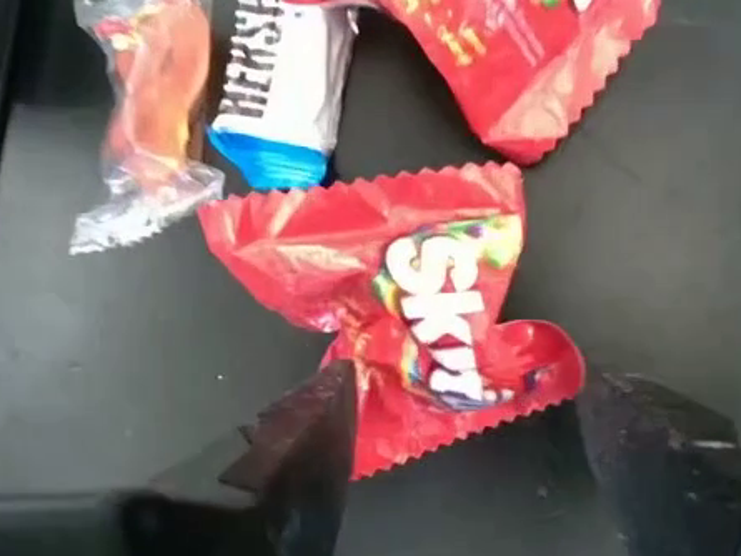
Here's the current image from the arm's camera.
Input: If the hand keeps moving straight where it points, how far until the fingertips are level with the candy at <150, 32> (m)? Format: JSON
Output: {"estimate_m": 0.042}
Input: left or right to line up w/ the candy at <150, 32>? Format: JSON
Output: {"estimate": "left"}
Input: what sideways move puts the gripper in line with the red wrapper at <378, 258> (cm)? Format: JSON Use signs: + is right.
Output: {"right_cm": -1.6}
